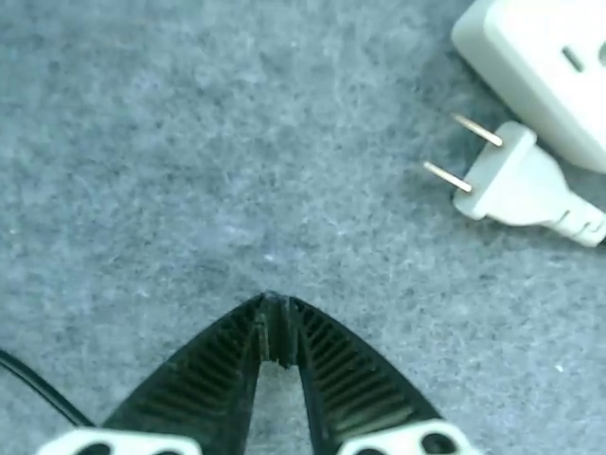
(1) From where this photo was taken, how far away is the surface at (265,289) (inches)? Format: JSON
Solution: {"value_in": 4.7}
(2) Distance of the loose white two-prong plug at pixel (515,179) from the lens (inches)? Format: JSON
Solution: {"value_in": 4.0}
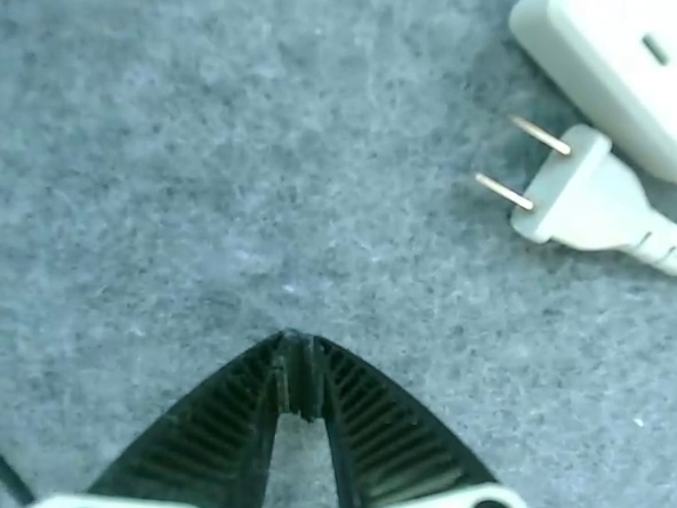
(3) From where this photo was taken, how far away is the surface at (304,464) (inches)? Format: JSON
Solution: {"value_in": 5.1}
(4) Distance of the nearby white two-prong plug at pixel (581,196) from the lens (inches)? Format: JSON
Solution: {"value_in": 3.9}
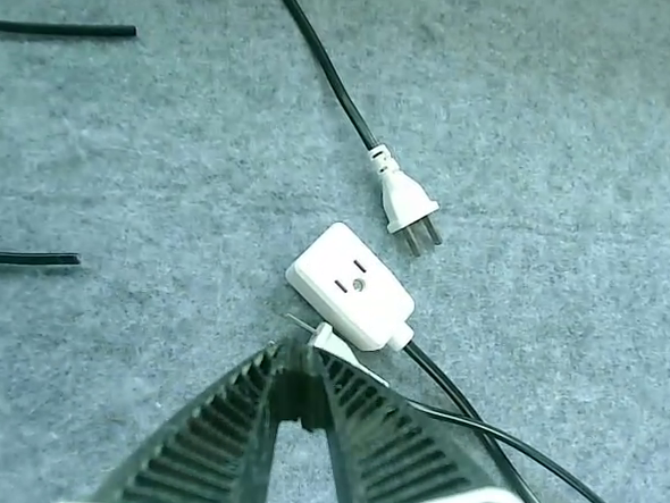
(5) From where this photo was taken, how far away is the surface at (459,499) (inches)? Format: JSON
Solution: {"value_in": 3.1}
(6) Distance of the white single outlet socket at pixel (350,284) from the lens (inches)? Format: JSON
Solution: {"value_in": 8.1}
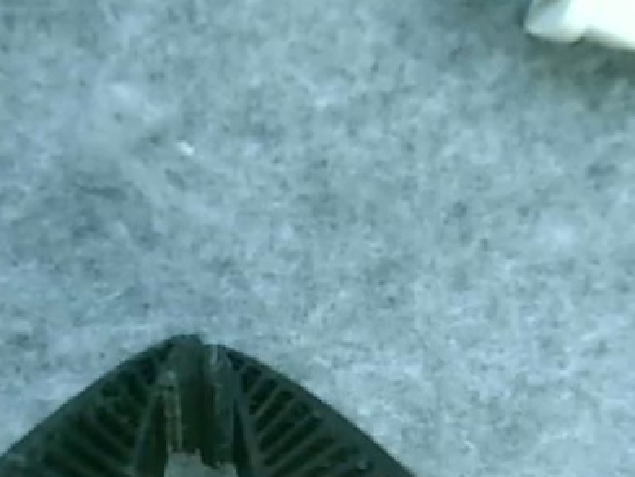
(7) From where this photo was taken, how far away is the surface at (170,358) (inches)? Format: JSON
Solution: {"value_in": 4.3}
(8) Distance of the surface at (513,264) from the lens (inches)? Format: JSON
Solution: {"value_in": 4.6}
